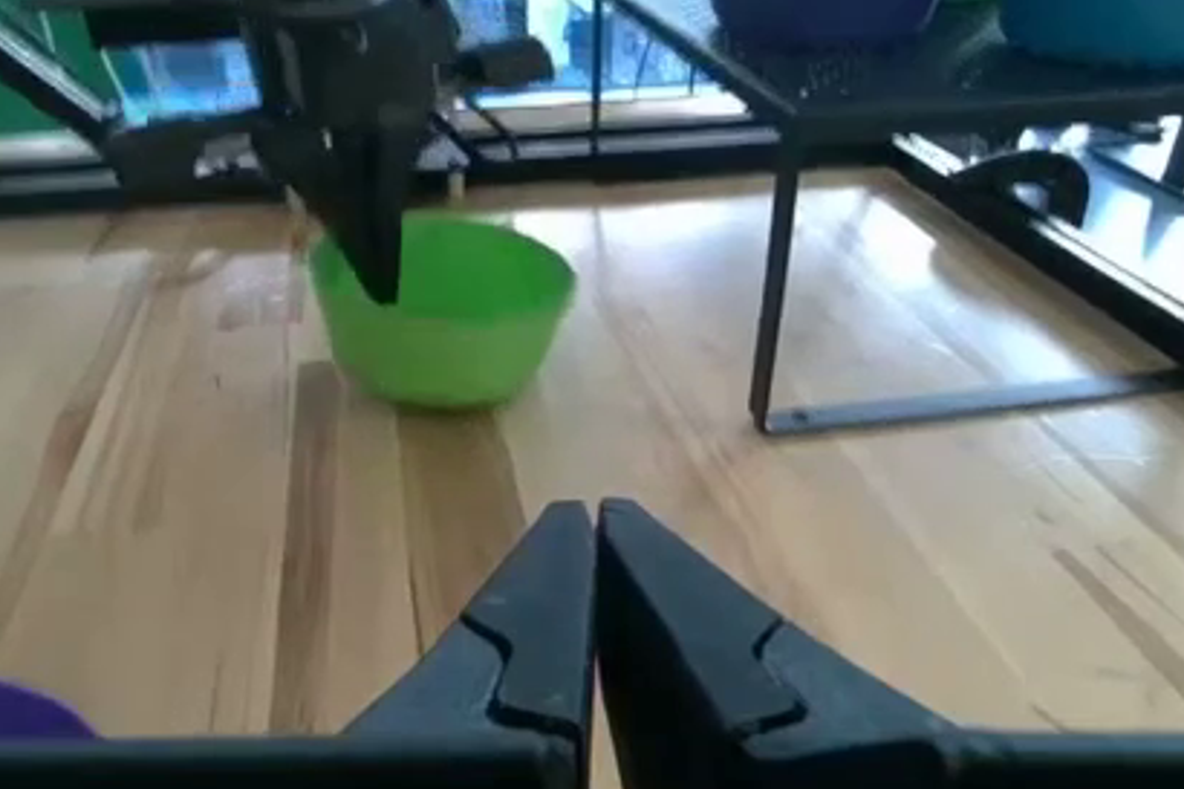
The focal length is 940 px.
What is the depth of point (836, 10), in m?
0.398
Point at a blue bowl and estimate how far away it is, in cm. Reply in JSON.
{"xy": [1139, 1], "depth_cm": 34.2}
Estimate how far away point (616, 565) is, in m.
0.088
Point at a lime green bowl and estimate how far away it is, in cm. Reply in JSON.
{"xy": [446, 351], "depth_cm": 38.2}
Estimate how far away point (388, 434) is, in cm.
39.8
